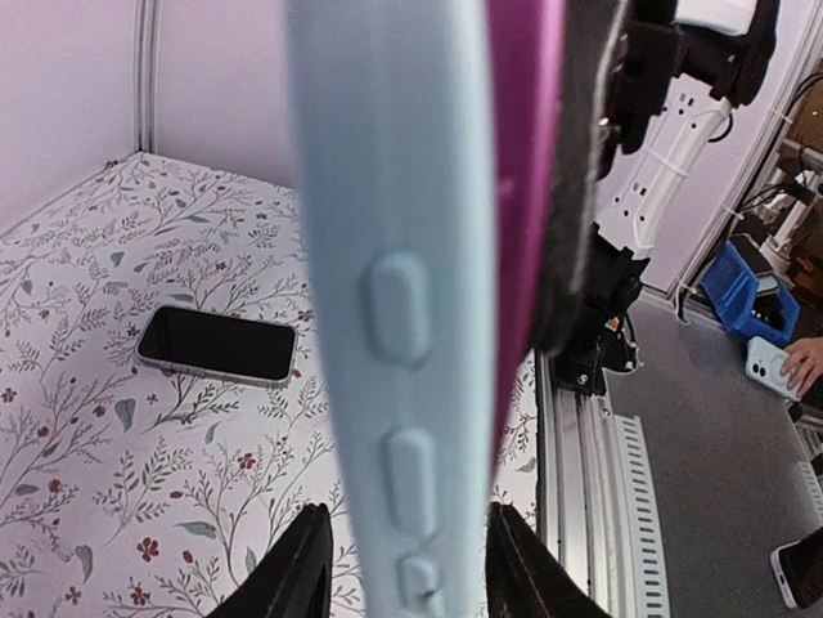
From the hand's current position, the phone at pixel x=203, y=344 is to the left.
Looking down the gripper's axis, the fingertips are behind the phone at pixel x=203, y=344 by twenty-six centimetres.
